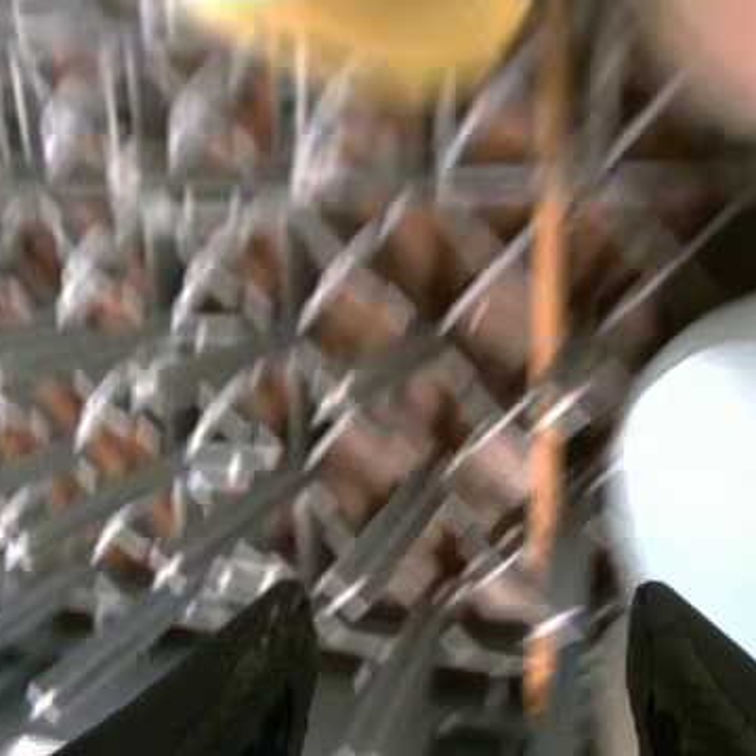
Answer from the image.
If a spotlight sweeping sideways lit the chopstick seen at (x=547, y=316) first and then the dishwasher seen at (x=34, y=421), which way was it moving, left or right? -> left
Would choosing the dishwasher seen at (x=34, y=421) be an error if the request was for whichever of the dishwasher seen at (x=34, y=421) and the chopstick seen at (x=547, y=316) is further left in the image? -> no
